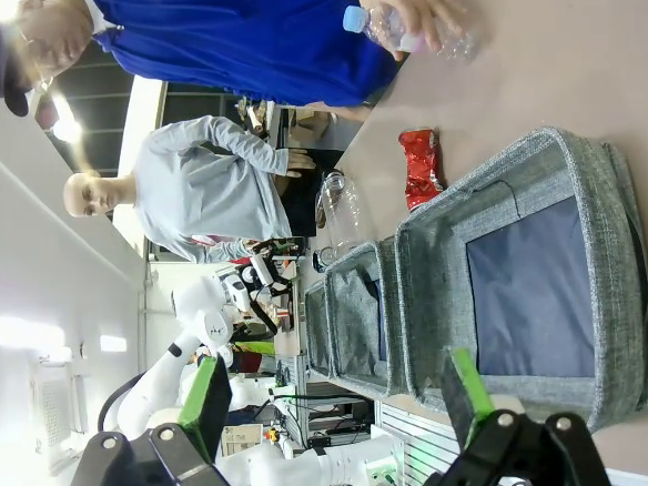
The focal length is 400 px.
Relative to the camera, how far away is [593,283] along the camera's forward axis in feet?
0.677

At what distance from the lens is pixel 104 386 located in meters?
3.334

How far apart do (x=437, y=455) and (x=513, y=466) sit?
0.810 m

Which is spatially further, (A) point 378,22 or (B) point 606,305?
(A) point 378,22

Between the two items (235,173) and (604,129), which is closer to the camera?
(604,129)

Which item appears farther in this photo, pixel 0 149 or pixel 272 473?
pixel 0 149

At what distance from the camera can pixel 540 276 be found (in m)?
0.347

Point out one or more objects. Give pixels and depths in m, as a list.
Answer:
- red can (421, 163): 0.545 m
- basket (625, 235): 0.218 m

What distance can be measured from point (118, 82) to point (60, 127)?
5.741 feet

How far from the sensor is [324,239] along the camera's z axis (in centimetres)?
118.1

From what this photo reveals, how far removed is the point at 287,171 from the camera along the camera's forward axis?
1.238 metres

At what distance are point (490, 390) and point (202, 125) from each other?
3.604 feet

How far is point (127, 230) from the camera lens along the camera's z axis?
4.670m

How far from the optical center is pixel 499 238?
0.408m

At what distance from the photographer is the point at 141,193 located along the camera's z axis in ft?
3.917

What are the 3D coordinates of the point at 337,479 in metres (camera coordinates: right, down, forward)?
(0.036, 0.609, 0.911)

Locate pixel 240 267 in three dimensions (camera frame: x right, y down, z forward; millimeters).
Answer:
(-202, 60, 952)

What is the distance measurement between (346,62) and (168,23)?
31.4 centimetres
